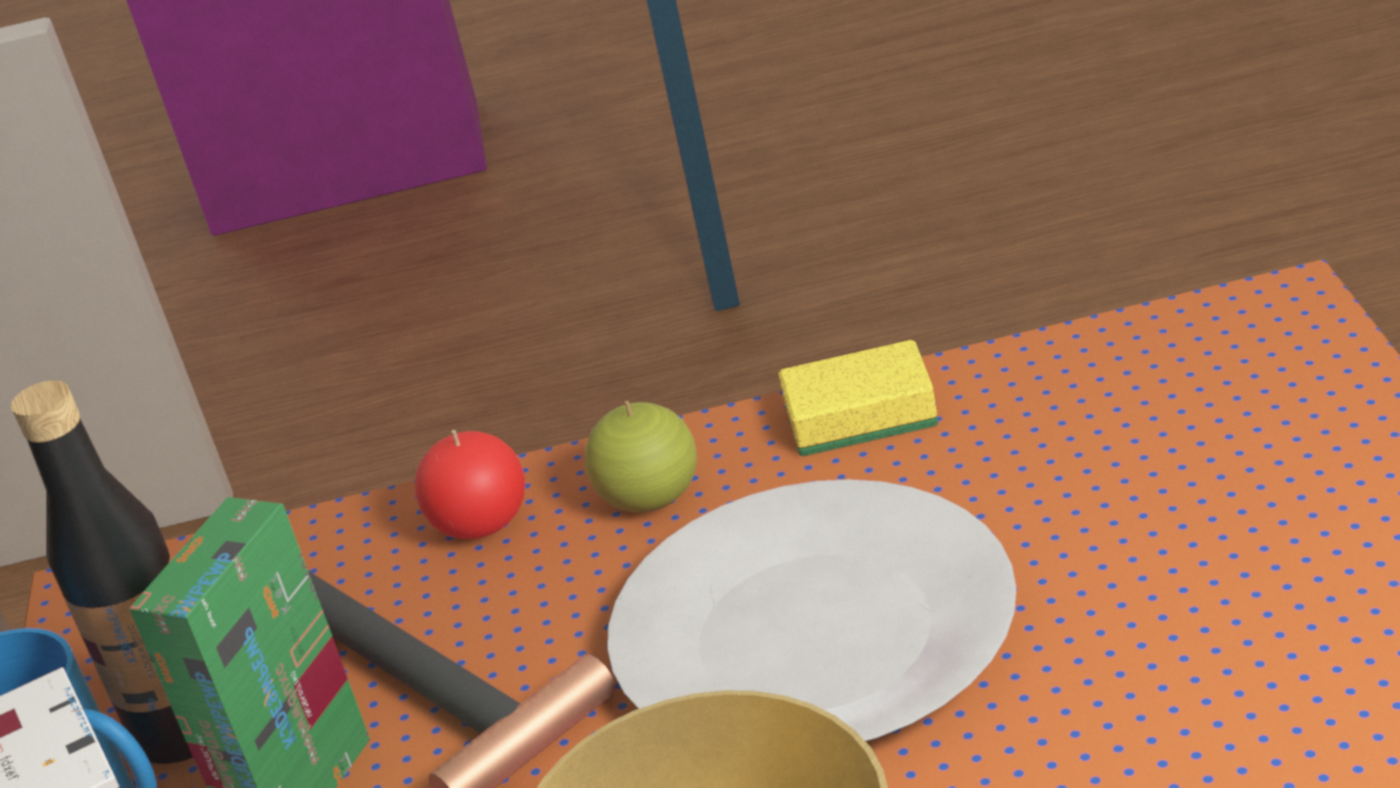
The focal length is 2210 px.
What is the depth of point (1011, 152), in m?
3.355
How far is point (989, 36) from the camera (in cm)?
368.6
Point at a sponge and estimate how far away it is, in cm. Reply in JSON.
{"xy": [858, 398], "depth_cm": 134.1}
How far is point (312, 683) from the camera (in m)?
1.158
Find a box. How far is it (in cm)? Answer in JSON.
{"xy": [251, 656], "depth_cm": 110.8}
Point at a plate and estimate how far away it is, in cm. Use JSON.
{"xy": [819, 603], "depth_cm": 123.2}
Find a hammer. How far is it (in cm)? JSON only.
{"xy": [469, 694], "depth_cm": 119.2}
